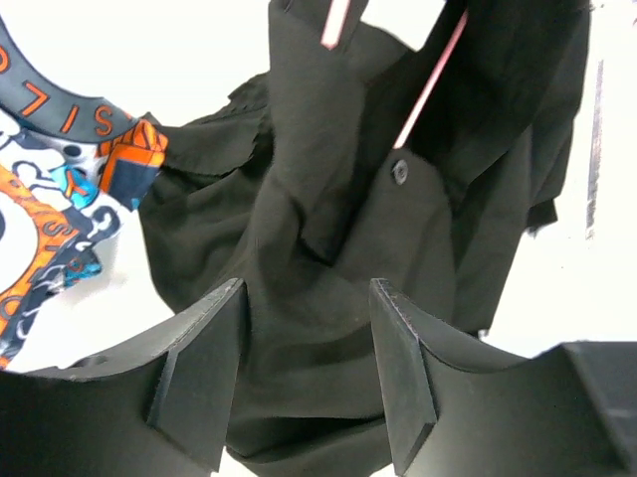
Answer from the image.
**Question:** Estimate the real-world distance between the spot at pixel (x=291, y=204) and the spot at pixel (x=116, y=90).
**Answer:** Approx. 42.0 centimetres

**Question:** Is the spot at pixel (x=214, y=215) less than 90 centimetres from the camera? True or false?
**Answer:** True

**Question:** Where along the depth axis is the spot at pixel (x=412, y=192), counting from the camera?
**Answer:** Approx. 21.5 centimetres

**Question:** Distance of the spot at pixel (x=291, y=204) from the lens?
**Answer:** Approx. 15.0 centimetres

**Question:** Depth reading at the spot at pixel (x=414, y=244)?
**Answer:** Approx. 21.5 centimetres

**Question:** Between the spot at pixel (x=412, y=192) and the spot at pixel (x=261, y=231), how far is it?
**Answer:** Approx. 10.1 centimetres

